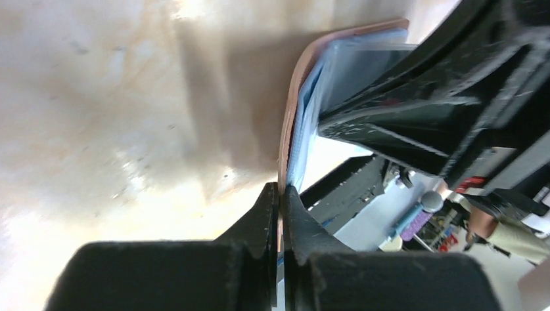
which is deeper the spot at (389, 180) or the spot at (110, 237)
the spot at (389, 180)
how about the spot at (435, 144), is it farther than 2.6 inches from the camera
yes
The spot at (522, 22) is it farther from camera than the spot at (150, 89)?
no
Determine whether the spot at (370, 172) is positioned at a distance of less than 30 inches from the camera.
yes
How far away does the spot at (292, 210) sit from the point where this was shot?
4.1 inches
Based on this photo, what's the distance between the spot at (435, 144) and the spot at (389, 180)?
10.3 inches
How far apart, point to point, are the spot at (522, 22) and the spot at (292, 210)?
3.7 inches
